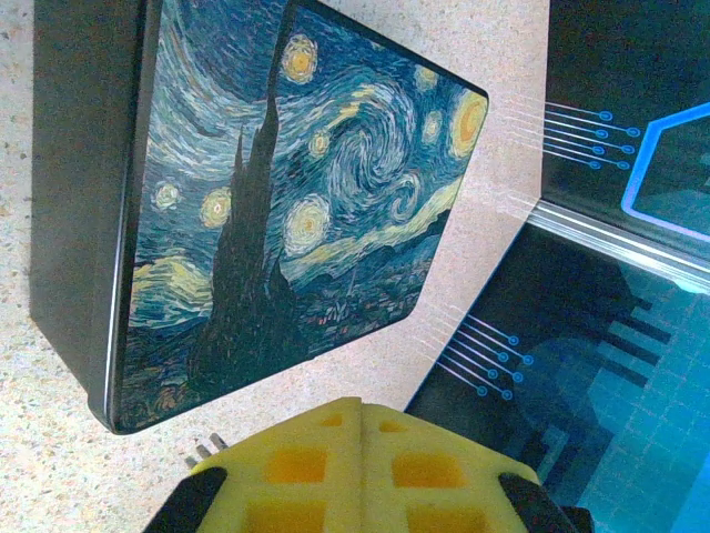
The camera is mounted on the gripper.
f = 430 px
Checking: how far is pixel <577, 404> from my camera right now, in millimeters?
It's about 722 mm away.
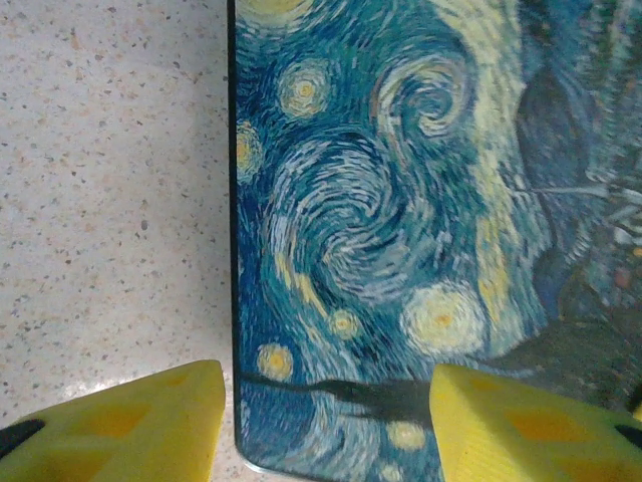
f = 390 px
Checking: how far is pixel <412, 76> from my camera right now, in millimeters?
It's about 136 mm away.
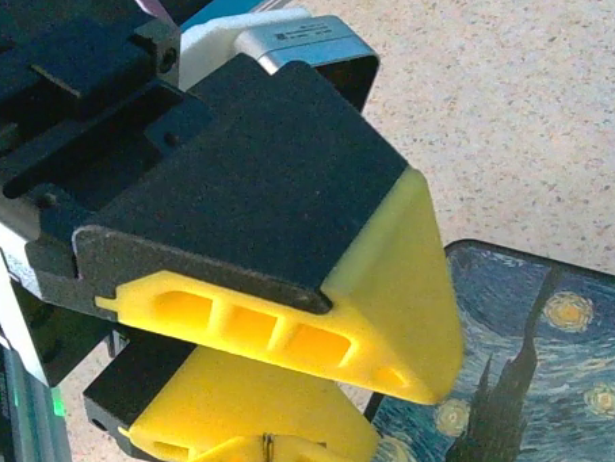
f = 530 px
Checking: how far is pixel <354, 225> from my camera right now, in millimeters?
It's about 85 mm away.
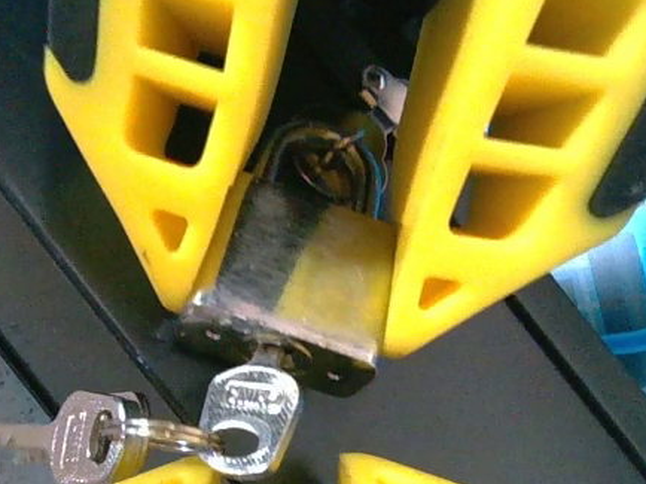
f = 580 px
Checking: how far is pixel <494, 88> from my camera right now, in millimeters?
It's about 67 mm away.
